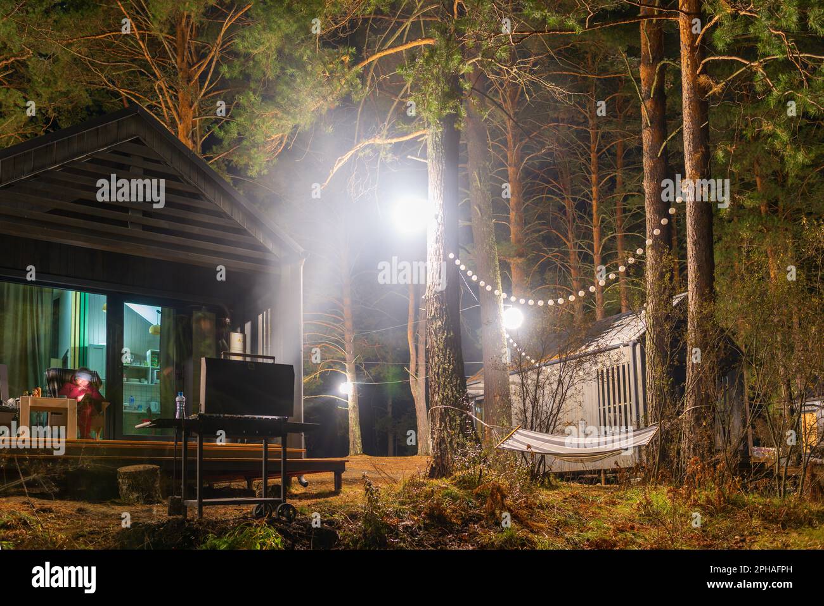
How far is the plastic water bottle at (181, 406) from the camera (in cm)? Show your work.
Endpoints: (180, 391), (180, 418)
Physical size ≈ 28.3 cm
Apparent size = 418 - 391 = 27 px
Focal length ≈ 780 px
Depth = focal length * physical size / apparent size = 780 * 28.3 / 27 = 817.6 cm
